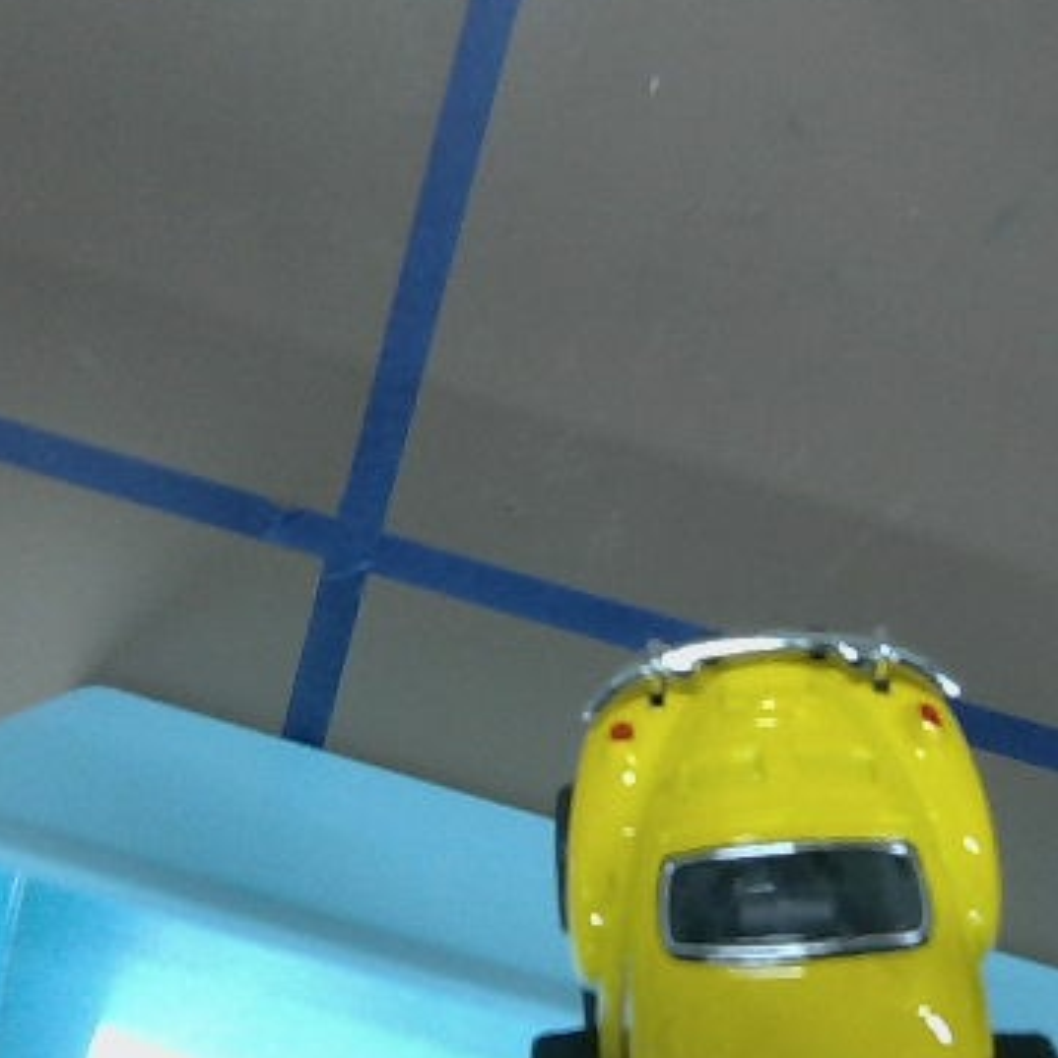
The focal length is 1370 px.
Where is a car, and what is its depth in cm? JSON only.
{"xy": [778, 840], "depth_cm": 13.6}
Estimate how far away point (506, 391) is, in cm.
29.9
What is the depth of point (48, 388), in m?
0.298
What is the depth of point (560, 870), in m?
0.156
